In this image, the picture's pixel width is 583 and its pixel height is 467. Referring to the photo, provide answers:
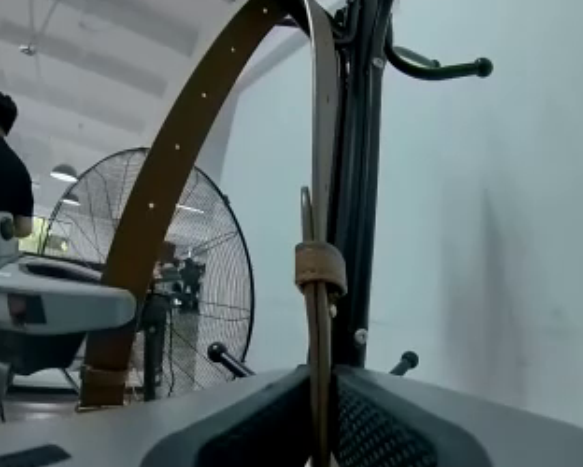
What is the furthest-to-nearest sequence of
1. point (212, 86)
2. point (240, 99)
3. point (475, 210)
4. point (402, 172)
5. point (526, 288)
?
1. point (240, 99)
2. point (402, 172)
3. point (475, 210)
4. point (526, 288)
5. point (212, 86)

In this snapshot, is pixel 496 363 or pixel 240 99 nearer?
pixel 496 363

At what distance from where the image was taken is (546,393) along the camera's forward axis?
31.2 centimetres

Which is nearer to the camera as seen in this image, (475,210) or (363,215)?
(363,215)

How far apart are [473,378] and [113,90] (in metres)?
4.898

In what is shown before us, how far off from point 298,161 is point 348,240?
0.799 m

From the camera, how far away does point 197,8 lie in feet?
7.754

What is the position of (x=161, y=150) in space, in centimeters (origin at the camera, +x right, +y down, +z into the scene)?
(-8.9, -5.6, 18.1)

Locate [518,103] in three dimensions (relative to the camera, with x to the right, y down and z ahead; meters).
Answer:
(0.448, -0.261, 0.429)

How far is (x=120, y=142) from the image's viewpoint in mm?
4264

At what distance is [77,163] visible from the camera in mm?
4047

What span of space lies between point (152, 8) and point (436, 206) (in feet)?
11.175

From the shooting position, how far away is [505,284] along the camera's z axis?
407 mm

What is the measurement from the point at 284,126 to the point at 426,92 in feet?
2.019

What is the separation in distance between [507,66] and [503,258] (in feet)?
1.380

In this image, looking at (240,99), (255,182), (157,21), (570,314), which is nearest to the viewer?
(570,314)

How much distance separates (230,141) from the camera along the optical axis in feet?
4.971

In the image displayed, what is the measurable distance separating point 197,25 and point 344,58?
3.295 metres

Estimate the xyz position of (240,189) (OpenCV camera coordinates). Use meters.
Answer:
(-0.236, -0.200, 1.281)

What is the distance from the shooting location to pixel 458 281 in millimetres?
476

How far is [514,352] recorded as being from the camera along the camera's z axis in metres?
0.370

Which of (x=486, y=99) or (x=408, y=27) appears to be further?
(x=408, y=27)

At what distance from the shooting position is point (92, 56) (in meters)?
2.904
